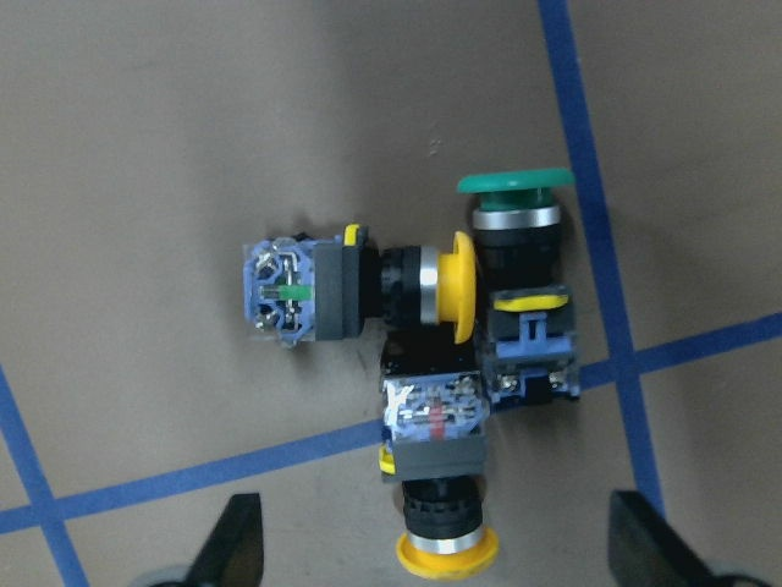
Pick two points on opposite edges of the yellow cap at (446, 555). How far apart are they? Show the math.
Real size ~ 3.6 cm
Edge pixels: (399, 558), (498, 552)
Apparent size = sqrt((498 - 399)**2 + (558 - 552)**2) = 99 px
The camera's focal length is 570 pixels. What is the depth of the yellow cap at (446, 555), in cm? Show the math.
Distance from the camera = focal length * real size / apparent size = 570 * 3.6 / 99 = 20.7 cm
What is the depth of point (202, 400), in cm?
22.4
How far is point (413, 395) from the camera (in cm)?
19.6
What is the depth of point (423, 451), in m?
0.198
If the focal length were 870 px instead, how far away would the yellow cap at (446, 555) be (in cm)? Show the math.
Distance from the camera = focal length * real size / apparent size = 870 * 3.6 / 99 = 31.6 cm
